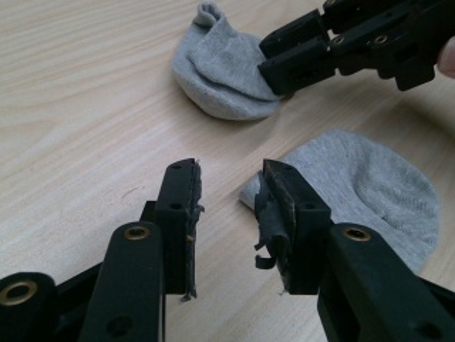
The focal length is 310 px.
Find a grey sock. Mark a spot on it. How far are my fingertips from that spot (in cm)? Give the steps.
Where the fingertips would meet: pixel (229, 191), depth ~ 11.4 cm
Grey sock: pixel (376, 191), depth ~ 16.5 cm
Forward = object depth - fingertip depth = 16.5 - 11.4 = 5.1 cm
Right of the fingertips ~ 8.3 cm
Down from the fingertips ~ 0.3 cm
Distance = sqrt(forward**2 + right**2 + down**2) = sqrt(5.1**2 + 8.3**2 + 0.3**2) = 9.7 cm
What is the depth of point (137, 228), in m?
0.071
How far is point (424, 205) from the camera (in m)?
0.166
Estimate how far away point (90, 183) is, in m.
0.151
